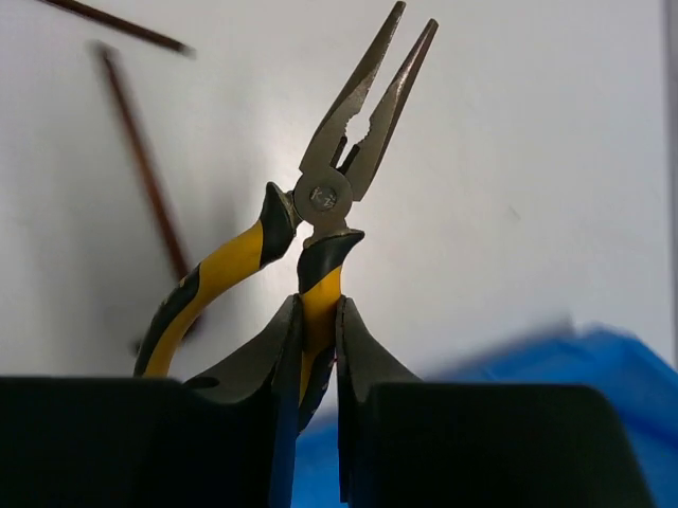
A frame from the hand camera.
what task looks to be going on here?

The gripper is holding pliers by one handle, apparently to pick them up or move them.

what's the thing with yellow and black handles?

It's a pair of needle-nose pliers.

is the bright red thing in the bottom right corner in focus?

it's blue, not red, and it's blurry

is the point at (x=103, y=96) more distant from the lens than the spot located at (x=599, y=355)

No

